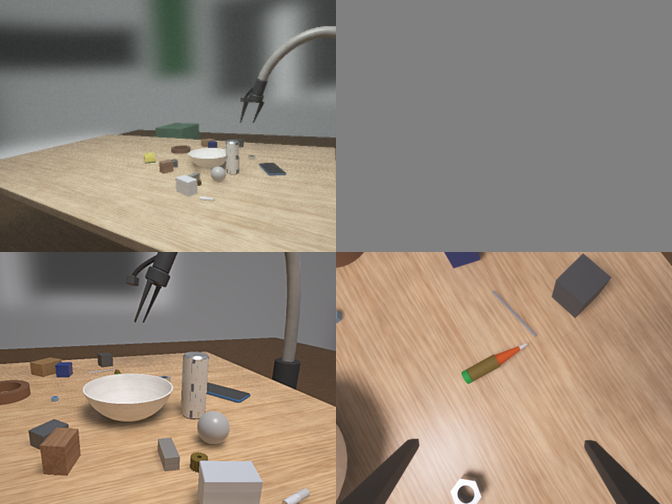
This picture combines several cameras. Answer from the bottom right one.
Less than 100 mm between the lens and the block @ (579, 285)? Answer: nope
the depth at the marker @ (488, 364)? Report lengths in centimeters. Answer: 25.4 cm
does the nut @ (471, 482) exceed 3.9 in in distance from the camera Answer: yep
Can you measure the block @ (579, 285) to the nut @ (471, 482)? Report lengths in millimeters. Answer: 252 mm
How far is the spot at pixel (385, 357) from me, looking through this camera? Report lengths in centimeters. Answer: 28.8 cm
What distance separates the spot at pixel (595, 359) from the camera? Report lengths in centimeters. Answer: 25.9 cm
